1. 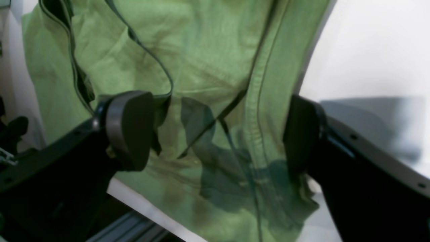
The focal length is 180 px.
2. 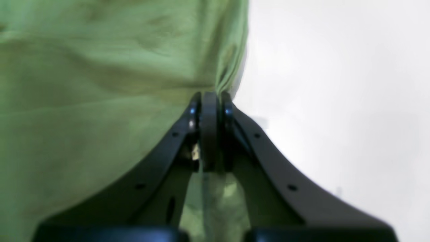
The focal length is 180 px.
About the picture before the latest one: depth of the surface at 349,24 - 8.1cm
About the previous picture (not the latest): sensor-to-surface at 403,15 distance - 7.0cm
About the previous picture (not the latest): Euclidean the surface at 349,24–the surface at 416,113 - 4.8cm
